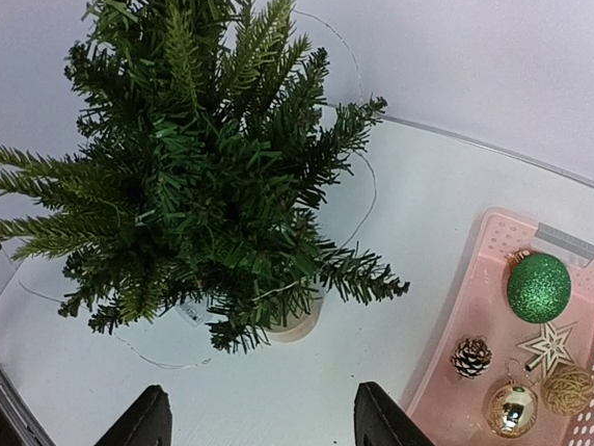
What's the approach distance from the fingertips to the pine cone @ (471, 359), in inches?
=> Around 5.7 inches to go.
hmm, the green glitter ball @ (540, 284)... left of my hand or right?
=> Confirmed: right.
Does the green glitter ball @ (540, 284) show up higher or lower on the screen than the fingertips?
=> The green glitter ball @ (540, 284) is higher in the shot.
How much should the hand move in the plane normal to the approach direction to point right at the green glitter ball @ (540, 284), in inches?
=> Shift 11.2 inches right and 3.8 inches down.
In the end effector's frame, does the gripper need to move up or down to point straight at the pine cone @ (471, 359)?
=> Go down.
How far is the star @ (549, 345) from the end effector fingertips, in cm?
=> Around 39.7 centimetres, I'd say.
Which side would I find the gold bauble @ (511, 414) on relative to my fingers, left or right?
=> From what I can see, right.
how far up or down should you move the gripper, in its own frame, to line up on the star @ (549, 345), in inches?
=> Move the gripper 6.8 inches down.
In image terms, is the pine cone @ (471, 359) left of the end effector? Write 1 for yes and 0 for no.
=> 0
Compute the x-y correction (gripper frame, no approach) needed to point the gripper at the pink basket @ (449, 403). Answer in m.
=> You'd move 0.198 metres right and 0.224 metres down.
